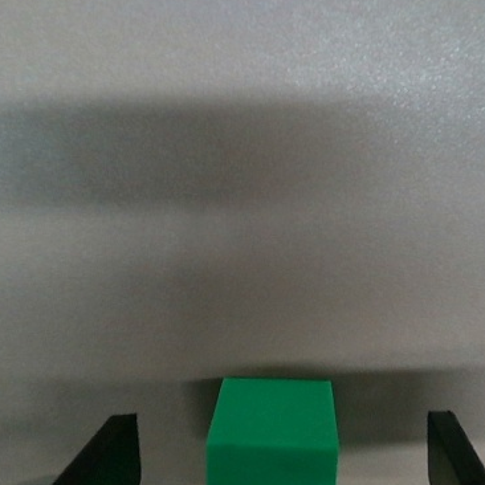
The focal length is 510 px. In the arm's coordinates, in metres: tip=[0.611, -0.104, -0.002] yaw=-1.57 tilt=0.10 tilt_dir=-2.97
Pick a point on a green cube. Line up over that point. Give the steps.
Green cube: pixel (272, 460)
Where the gripper would land: (283, 423)
Gap right in the picture ≈ -0.001 m
Gap up in the picture ≈ 0.010 m, ignoring height (the point only appears below the landing spot because of the viewpoint)
Picture right, in the arm's axes = (cos(yaw), sin(yaw)) = (cos(-1.57), sin(-1.57)) = (0.001, -1.000)
Picture up, in the arm's axes = (-sin(yaw), cos(yaw)) = (1.000, 0.001)
Move = gap right · picture right + gap up · picture up = -0.001 · (0.001, -1.000) + 0.010 · (1.000, 0.001) = (0.010, 0.001) m
Goal = tip + move = (0.611, -0.104) + (0.010, 0.001) = (0.621, -0.103) m
Distance to move = √(0.010² + 0.001²) = 0.010 m
Already lined up (within 0.02 m)? 0.010 < 0.02, so yes
